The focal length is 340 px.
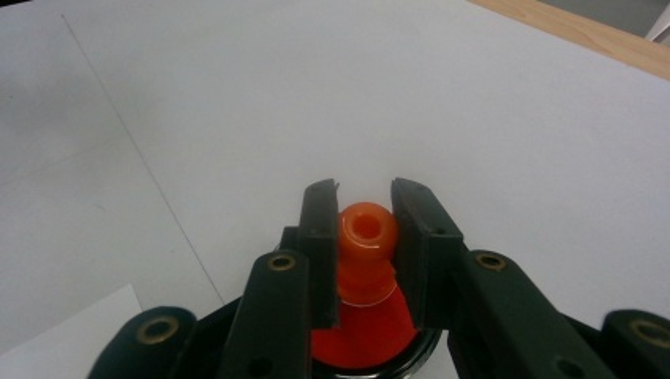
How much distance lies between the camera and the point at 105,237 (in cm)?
15.8

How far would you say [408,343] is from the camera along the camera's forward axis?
0.115 metres

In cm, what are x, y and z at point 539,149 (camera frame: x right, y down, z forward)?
(11.3, -2.2, 18.9)

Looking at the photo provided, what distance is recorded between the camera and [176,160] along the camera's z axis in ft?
0.616

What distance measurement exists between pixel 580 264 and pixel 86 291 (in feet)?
0.682

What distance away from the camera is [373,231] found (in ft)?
0.311

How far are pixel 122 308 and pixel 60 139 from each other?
12.5 cm

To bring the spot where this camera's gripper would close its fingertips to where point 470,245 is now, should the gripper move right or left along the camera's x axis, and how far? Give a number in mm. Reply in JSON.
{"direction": "right", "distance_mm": 51}

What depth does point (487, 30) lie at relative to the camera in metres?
0.272

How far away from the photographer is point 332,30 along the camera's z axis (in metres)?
0.275

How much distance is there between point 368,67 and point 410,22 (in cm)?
7.4

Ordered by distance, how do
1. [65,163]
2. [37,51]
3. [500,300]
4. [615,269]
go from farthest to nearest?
1. [37,51]
2. [65,163]
3. [615,269]
4. [500,300]

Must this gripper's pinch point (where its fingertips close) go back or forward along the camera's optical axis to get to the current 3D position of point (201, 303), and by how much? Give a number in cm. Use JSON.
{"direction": "forward", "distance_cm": 2.5}

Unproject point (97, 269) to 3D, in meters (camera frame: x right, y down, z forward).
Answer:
(-0.103, 0.035, 0.148)

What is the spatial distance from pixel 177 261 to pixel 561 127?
21.8cm

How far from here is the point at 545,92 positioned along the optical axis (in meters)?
0.220

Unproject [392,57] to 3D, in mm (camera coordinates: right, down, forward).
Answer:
(42, -95, 249)

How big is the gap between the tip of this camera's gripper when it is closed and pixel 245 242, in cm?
6.7

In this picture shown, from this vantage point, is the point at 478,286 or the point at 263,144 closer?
the point at 478,286

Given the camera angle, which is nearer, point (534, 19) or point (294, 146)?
point (294, 146)

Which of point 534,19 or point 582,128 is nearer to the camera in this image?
point 582,128

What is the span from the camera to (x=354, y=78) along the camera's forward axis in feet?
0.767

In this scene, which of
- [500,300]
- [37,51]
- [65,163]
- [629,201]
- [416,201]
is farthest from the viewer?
[37,51]

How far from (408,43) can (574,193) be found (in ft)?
0.521

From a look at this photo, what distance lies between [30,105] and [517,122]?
0.306m

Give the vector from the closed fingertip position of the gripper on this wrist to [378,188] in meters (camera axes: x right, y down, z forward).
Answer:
(0.013, -0.007, 0.061)

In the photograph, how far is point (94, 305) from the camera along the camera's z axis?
138mm
